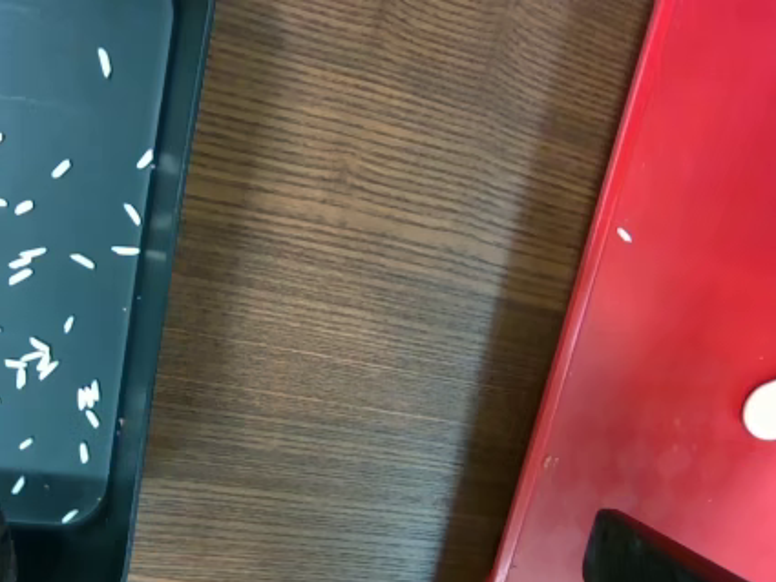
How much more forward travel do the fingers need to be level with the red tray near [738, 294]?
Answer:
Roughly 122 millimeters.
Which side of the fingers is the red tray on, and how far over?
Answer:
Approximately 154 millimeters to the right.
